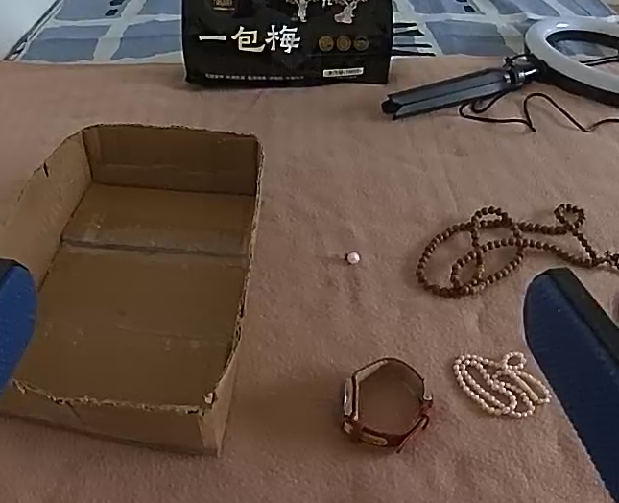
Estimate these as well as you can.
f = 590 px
What's the camera depth reading for point (64, 53)? [mm]
Around 723 millimeters.

Tell me which of point (600, 121) and point (416, 207) sits nearer to the lens.
Looks like point (416, 207).

I'm checking: point (10, 37) further than 570 millimeters from the camera?
yes

